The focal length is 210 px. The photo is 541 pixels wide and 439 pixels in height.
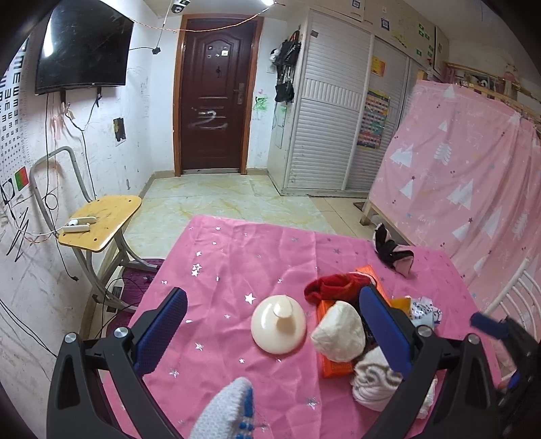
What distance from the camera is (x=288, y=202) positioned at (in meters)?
2.069

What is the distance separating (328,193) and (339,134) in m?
0.683

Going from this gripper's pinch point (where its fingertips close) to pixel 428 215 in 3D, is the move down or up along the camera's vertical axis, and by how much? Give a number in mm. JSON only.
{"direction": "up", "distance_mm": 142}

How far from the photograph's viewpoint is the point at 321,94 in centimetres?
158.8

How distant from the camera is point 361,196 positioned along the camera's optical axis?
2.412 m

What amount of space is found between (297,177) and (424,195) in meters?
1.266

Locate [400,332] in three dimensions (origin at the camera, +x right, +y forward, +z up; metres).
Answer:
(0.052, 0.065, -0.042)

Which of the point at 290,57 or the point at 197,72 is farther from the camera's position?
the point at 197,72

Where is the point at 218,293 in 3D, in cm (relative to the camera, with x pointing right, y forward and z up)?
(-6.7, 24.8, -8.0)

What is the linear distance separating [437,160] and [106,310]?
2.263 m

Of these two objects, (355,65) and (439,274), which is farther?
(355,65)

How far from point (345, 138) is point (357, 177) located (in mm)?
557

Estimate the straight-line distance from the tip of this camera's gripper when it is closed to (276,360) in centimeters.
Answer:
11.5

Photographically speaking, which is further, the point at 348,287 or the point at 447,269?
the point at 447,269

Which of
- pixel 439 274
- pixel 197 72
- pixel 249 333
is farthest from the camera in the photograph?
pixel 197 72

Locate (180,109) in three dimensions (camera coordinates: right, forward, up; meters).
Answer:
(-1.033, 1.903, 1.376)

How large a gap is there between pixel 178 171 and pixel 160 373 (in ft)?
8.249

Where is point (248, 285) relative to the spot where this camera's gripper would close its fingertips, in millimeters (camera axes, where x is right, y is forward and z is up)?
(-31, 137, -38)

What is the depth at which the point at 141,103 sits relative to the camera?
1.480m

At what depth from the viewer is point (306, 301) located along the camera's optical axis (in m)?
0.258

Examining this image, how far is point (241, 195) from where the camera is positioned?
208.5 centimetres

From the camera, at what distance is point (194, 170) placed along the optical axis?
240.1cm

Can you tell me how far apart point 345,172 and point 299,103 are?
937 millimetres

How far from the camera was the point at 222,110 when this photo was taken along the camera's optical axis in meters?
2.052

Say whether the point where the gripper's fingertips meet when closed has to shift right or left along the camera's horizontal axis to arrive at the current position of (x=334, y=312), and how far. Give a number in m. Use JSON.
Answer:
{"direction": "right", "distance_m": 0.058}

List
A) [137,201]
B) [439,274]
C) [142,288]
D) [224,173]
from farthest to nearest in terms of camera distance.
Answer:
1. [224,173]
2. [142,288]
3. [137,201]
4. [439,274]

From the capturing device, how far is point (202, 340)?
191mm
